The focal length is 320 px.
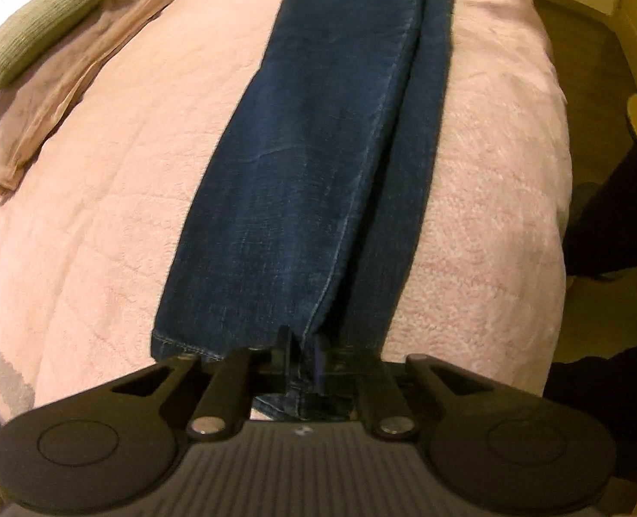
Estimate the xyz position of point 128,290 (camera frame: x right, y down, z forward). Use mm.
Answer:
(-168, 28, 246)

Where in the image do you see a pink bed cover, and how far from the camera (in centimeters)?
(96, 220), 30.6 centimeters

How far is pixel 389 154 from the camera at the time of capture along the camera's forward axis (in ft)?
0.650

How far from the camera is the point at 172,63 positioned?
40.8 cm

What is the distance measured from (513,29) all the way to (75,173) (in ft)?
2.013

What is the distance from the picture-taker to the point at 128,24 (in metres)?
0.521

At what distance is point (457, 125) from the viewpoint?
194 millimetres

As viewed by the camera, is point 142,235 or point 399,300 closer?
point 399,300

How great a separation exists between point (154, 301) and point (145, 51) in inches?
22.29

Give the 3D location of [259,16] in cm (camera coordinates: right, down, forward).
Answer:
(-8.8, -37.7, 38.6)

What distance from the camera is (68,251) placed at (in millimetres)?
307

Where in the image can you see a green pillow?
(32, 35)

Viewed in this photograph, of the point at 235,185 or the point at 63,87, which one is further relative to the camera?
the point at 63,87

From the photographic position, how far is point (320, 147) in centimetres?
20.7

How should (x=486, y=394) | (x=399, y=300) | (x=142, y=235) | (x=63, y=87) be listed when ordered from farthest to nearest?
1. (x=63, y=87)
2. (x=142, y=235)
3. (x=399, y=300)
4. (x=486, y=394)

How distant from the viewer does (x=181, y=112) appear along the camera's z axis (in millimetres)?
329

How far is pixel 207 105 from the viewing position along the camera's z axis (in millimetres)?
314

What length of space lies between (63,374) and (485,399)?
36.2 centimetres

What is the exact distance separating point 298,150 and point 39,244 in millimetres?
426
